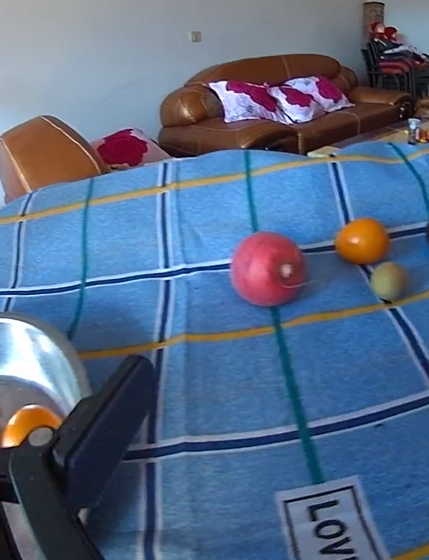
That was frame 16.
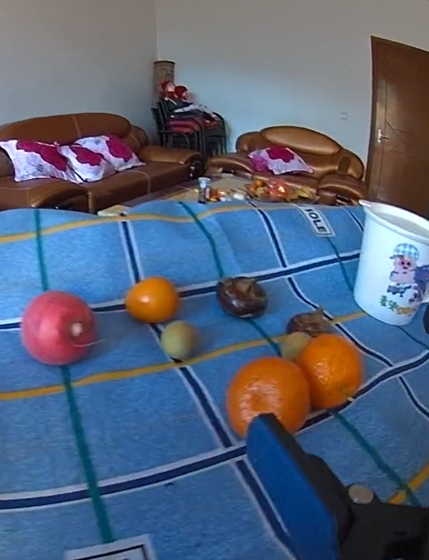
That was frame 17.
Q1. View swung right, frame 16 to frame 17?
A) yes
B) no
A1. A

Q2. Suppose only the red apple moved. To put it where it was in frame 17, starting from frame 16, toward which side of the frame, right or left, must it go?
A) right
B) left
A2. B

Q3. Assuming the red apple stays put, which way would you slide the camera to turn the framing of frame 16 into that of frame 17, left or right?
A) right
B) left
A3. A

